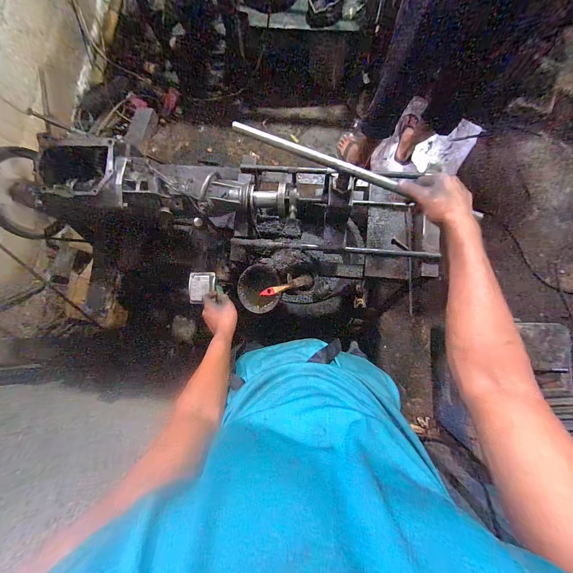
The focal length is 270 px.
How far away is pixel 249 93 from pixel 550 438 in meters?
1.795

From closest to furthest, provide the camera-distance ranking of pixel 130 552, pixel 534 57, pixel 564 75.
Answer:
pixel 130 552, pixel 534 57, pixel 564 75

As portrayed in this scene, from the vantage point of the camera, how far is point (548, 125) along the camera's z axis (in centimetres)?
148.9

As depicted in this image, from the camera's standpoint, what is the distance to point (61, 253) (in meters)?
1.446

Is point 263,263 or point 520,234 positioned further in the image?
point 520,234

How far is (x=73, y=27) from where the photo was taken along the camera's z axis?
4.692 ft

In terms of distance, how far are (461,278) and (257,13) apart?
5.164ft

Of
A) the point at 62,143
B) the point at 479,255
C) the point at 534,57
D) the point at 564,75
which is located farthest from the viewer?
the point at 564,75

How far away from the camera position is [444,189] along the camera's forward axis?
40.9cm

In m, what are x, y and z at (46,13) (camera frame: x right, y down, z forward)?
(-1.170, -1.326, 1.304)

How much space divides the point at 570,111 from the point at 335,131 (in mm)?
1238

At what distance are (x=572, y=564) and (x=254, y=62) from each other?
185.5 centimetres

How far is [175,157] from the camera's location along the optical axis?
153.6cm

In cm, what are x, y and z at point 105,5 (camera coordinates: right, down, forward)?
(-101.1, -157.0, 149.4)

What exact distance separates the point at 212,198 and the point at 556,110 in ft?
6.556

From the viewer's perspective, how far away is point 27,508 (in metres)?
0.601

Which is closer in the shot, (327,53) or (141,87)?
(327,53)

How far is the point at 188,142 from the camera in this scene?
1.547m

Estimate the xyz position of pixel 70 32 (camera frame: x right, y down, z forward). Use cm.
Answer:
(-114.6, -134.9, 142.2)

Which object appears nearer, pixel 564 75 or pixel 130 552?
pixel 130 552

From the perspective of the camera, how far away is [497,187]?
1.488 m

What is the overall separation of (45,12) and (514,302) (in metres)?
2.824

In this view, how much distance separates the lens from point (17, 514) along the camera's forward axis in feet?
1.928
